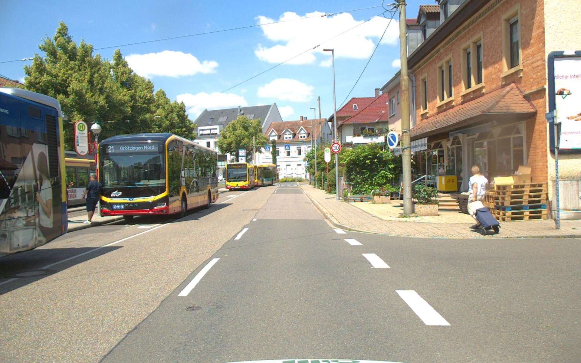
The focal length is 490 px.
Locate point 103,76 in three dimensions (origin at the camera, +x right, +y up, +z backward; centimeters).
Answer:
(-1706, 860, -4339)

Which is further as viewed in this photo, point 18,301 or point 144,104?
point 144,104

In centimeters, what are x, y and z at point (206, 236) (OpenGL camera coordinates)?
(-237, -149, -1313)

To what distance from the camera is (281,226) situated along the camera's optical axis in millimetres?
15974

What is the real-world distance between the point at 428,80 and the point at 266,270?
67.8ft

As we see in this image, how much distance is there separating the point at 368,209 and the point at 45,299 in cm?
1644

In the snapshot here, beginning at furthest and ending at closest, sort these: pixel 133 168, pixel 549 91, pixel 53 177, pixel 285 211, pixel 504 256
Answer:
pixel 285 211
pixel 133 168
pixel 549 91
pixel 53 177
pixel 504 256

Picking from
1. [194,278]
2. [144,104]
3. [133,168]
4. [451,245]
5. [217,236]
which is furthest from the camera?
[144,104]

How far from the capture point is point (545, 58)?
47.2ft

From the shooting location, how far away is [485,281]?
22.8 feet

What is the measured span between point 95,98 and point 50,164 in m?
35.3

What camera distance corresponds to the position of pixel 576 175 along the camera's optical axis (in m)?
14.3

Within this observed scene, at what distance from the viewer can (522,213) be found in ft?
46.8

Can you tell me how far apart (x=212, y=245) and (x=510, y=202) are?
28.7ft

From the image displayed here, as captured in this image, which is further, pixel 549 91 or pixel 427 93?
pixel 427 93

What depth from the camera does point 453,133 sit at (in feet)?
61.3

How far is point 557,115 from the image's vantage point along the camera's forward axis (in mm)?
14155

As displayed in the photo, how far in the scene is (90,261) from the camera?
30.5 feet

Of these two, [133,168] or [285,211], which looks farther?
[285,211]

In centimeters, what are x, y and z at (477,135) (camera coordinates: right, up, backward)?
(745, 166, -1999)

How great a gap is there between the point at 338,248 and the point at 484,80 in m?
11.8

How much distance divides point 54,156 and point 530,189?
1246 cm

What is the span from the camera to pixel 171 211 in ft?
59.2
